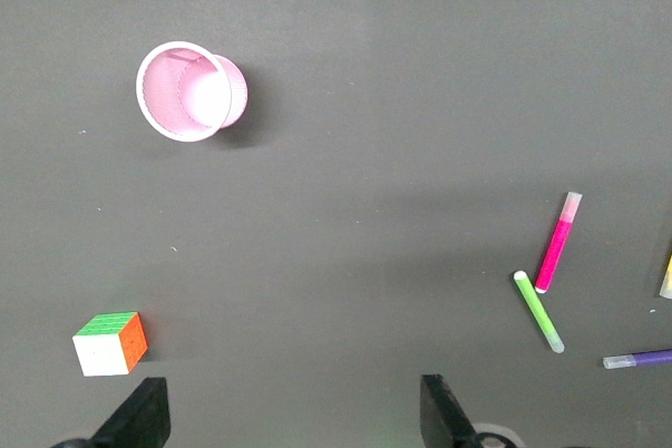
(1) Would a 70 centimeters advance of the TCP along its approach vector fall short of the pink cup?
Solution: No.
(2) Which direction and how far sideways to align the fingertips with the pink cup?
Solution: 14.1 centimeters to the left to line up with the pink cup.
